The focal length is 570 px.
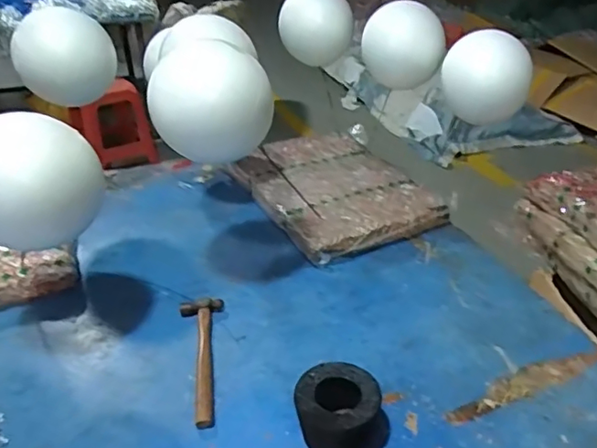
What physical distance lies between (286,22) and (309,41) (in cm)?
8.0

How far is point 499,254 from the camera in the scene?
51.79 inches

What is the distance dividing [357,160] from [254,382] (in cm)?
75.1

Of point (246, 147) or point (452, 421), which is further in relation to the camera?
point (246, 147)

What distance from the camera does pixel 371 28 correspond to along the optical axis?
141.3 centimetres

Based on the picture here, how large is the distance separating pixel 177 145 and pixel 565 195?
79.6cm

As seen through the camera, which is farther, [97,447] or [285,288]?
[285,288]

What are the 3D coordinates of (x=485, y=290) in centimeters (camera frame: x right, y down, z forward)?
(36.9, 13.1, 108.9)

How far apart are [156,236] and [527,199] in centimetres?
83.5

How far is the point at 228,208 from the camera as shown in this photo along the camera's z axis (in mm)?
1396

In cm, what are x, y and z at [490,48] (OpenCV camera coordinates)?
(41.1, -37.6, 119.4)

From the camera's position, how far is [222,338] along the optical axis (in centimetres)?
98.1

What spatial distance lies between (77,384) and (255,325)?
296 millimetres

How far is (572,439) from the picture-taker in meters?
0.765

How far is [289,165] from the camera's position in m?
1.480

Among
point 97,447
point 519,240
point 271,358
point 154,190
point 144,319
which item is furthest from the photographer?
point 154,190

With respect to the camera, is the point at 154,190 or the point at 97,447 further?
the point at 154,190

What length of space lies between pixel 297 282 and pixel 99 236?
45.9 centimetres

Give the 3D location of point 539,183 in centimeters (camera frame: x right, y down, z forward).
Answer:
(53.8, -9.1, 122.3)

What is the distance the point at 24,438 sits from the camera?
83.3 cm

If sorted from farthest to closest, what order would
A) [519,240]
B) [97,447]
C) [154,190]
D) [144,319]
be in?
[154,190], [519,240], [144,319], [97,447]

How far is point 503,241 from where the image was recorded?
131.0 cm

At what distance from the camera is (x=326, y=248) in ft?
3.748
